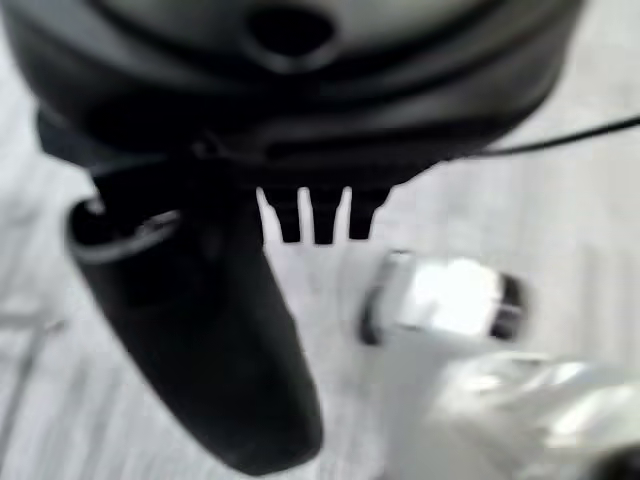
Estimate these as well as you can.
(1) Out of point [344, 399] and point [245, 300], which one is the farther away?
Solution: point [344, 399]
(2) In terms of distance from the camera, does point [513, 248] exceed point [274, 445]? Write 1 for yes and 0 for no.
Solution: 1
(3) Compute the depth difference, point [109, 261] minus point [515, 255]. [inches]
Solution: -20.9 inches
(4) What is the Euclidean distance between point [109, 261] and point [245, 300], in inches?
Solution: 1.2 inches
